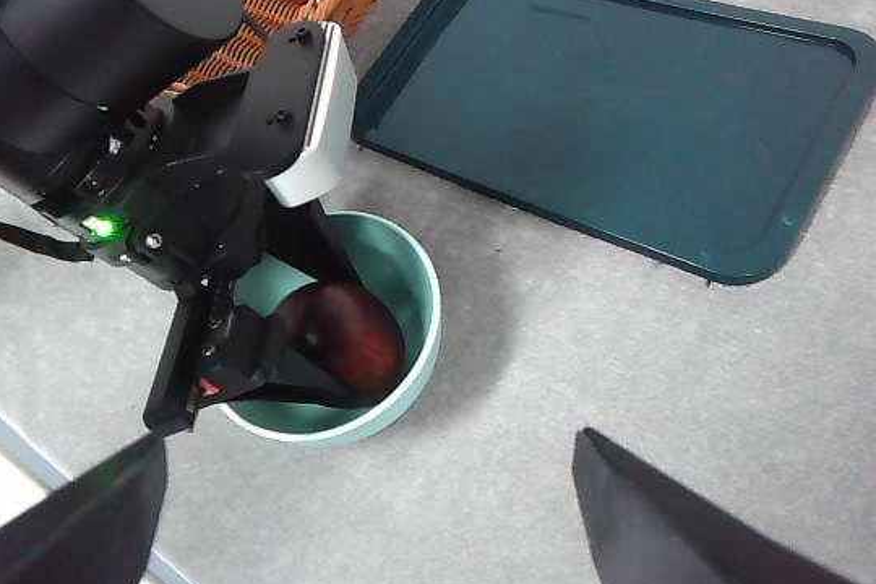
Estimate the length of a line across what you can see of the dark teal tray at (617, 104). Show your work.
Actual size ≈ 27.1 cm
Edge pixels: (410, 15), (835, 175)
Apparent size = √((835 - 410)² + (175 - 15)²) = 454 px
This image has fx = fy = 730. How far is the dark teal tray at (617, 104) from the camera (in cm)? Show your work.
Depth = focal length × actual size / apparent size = 730 × 27.1 / 454 = 43.6 cm
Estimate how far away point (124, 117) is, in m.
0.231
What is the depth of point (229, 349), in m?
0.274
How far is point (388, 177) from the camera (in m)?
0.442
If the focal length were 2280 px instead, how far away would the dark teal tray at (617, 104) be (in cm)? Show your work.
Depth = focal length × actual size / apparent size = 2280 × 27.1 / 454 = 136.1 cm
